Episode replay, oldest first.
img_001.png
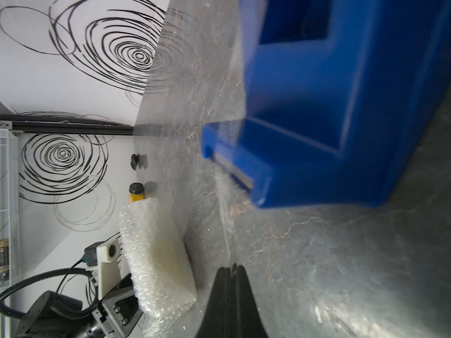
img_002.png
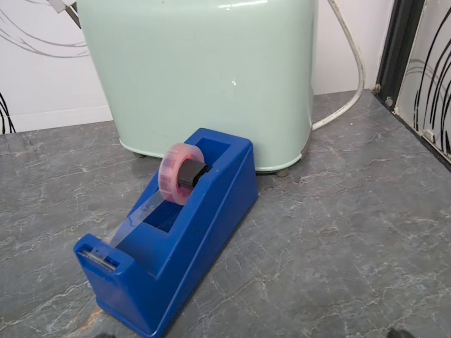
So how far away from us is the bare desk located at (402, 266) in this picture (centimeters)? 21.1
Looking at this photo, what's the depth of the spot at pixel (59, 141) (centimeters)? 42.5
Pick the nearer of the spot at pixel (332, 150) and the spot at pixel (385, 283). spot at pixel (385, 283)
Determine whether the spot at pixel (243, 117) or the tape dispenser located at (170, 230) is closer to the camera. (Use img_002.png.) tape dispenser located at (170, 230)
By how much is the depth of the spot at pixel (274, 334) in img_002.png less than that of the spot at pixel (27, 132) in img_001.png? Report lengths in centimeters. 50.9
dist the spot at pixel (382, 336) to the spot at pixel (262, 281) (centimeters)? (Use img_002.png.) 8.9
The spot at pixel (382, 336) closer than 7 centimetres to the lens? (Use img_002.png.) no
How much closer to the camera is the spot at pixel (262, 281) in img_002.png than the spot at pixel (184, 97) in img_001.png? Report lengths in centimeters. 6.1
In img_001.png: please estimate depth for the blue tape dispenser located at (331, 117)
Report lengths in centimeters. 5.3
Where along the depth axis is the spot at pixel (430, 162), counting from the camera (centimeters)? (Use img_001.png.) 6.8
